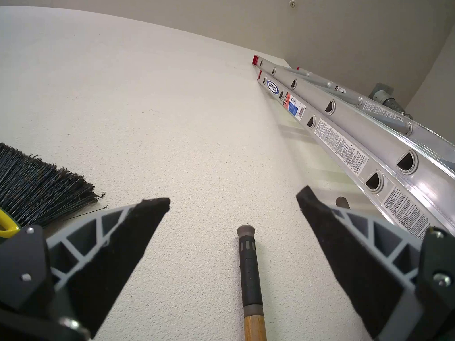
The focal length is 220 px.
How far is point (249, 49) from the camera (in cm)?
200.7
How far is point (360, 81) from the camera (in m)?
2.29
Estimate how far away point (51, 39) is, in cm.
106.7
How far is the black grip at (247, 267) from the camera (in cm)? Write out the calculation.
Physical span ≈ 13.5 cm
Edge pixels: (244, 235), (252, 304)
Span in the image = √((252 - 244)² + (304 - 235)²) = 69 px
Distance from the camera = focal length · physical span / span in the image = 220 · 13.5 / 69 = 43.0 cm
